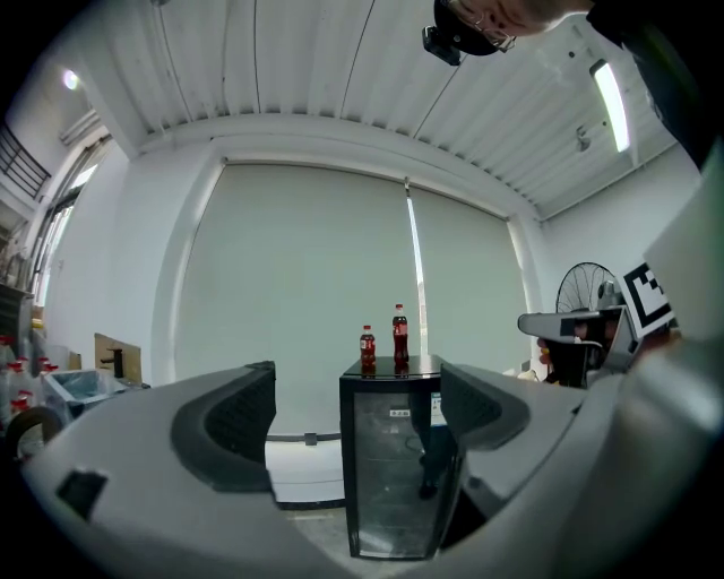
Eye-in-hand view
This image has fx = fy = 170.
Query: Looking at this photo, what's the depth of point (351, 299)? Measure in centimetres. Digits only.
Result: 111.9
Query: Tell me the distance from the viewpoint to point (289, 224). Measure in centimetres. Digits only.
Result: 111.5
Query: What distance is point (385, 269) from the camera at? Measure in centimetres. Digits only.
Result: 123.9
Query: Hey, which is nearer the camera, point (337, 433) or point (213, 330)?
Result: point (213, 330)
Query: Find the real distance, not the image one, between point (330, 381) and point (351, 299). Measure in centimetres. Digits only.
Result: 54.9
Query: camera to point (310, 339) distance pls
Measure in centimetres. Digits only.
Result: 99.0
